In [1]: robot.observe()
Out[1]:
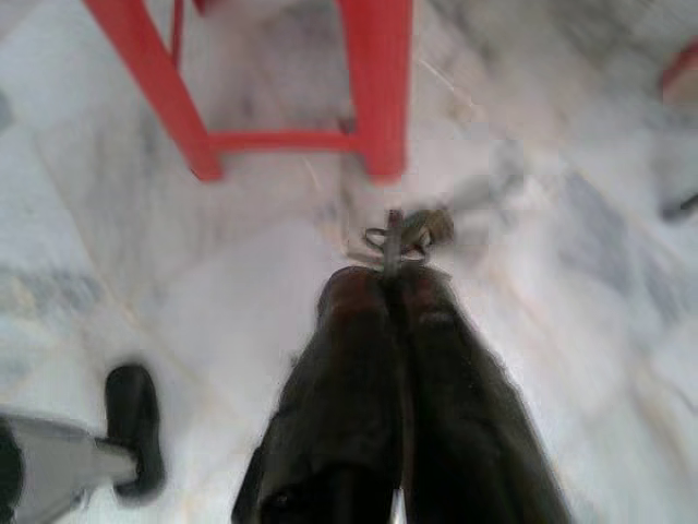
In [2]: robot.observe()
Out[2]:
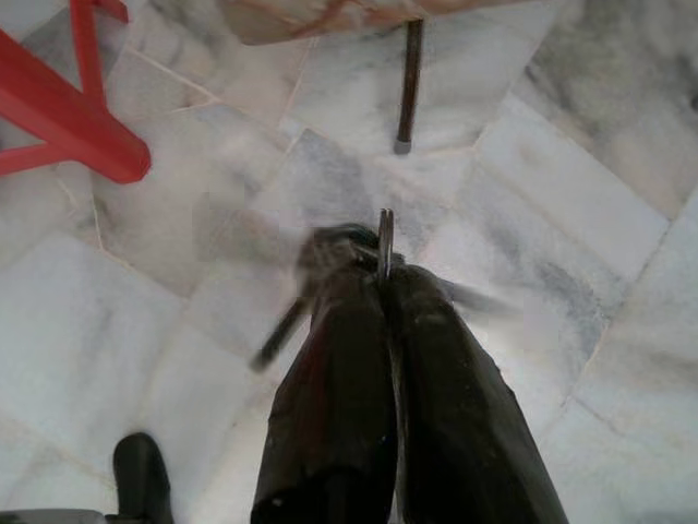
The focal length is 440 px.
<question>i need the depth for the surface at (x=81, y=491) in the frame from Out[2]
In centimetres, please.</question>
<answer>approximately 65 centimeters</answer>
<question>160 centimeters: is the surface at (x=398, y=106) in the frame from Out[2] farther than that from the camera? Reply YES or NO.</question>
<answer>NO</answer>
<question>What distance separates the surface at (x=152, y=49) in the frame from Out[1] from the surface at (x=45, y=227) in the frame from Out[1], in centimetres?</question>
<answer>approximately 44 centimeters</answer>
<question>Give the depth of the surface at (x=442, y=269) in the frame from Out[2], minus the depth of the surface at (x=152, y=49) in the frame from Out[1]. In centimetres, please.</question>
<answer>28 centimeters</answer>
